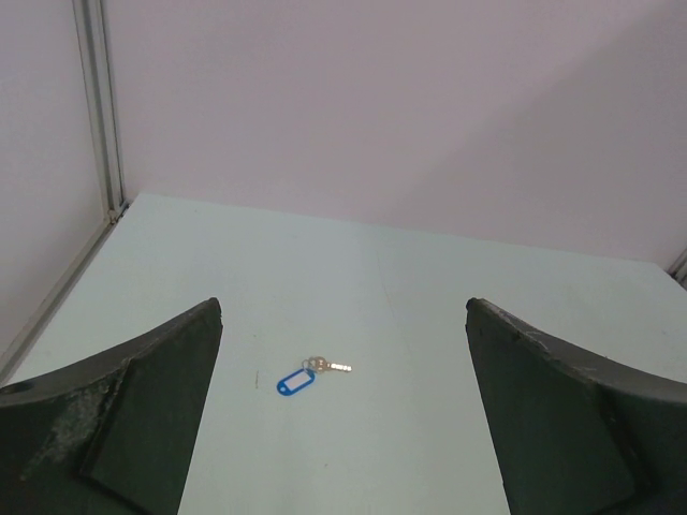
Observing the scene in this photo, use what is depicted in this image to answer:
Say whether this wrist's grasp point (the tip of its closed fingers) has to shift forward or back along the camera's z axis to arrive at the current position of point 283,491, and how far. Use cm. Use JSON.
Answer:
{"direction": "forward", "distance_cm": 23.5}

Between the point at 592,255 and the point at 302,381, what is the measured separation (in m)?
0.739

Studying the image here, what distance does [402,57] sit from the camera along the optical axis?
0.646m

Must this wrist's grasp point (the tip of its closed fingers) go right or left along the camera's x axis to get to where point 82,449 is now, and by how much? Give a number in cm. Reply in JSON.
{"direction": "left", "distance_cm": 4.4}

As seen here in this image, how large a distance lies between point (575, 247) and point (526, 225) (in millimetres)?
143

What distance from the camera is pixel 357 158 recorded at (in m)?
0.743

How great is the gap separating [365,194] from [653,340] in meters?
0.556

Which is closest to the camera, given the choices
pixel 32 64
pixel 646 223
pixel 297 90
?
pixel 32 64

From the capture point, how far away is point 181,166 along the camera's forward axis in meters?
0.726

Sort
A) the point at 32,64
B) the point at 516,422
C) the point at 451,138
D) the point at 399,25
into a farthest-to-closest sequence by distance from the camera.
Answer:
the point at 451,138 → the point at 399,25 → the point at 32,64 → the point at 516,422

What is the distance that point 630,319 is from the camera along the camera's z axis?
741 mm

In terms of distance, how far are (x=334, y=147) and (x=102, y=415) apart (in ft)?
2.256

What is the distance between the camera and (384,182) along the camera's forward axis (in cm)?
77.5

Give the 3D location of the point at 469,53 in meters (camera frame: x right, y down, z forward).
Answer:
(0.191, -0.324, 0.649)

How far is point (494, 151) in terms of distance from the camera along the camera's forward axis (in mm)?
754

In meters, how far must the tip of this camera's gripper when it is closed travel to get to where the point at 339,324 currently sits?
0.435

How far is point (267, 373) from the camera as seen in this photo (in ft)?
1.598

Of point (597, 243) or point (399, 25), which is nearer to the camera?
point (399, 25)

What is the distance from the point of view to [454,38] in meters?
0.634

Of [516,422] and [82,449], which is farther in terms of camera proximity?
[516,422]

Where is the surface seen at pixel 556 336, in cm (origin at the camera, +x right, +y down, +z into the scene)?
(33.1, 12.0, 65.9)

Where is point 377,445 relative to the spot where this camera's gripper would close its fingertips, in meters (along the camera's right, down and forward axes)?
(0.034, 0.179, 0.294)

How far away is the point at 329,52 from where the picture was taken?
63.4 cm

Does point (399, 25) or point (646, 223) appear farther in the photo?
point (646, 223)

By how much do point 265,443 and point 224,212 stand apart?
0.441 meters

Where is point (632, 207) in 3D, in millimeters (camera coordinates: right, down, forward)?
(587, -109, 853)

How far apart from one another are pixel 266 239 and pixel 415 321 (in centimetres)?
27.9
